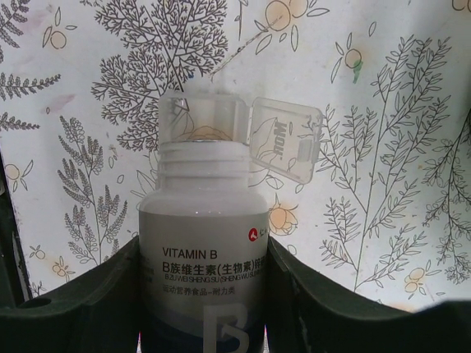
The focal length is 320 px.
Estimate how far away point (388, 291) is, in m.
0.21
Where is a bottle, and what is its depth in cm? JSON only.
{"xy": [203, 230], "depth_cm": 10.3}
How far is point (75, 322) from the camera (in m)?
0.06
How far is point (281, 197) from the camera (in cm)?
18.1
